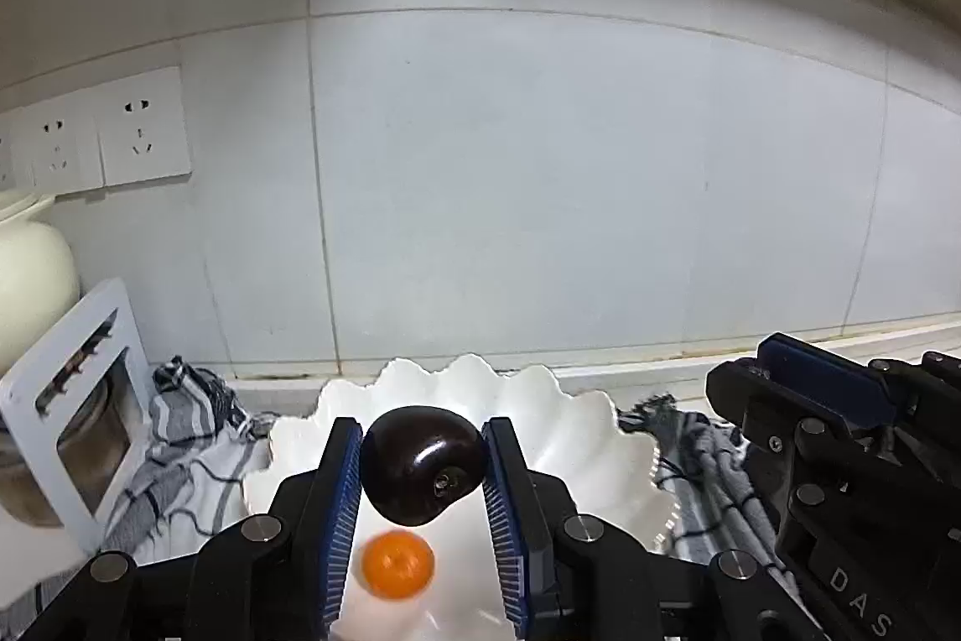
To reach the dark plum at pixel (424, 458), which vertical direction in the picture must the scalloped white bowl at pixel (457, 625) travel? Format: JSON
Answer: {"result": "up"}
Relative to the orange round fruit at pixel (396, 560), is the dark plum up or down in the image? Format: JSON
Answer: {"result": "up"}
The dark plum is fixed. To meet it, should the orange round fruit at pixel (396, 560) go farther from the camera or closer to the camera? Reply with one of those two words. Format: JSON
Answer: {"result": "closer"}
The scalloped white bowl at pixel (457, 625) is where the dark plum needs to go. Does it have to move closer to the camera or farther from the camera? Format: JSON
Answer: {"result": "farther"}
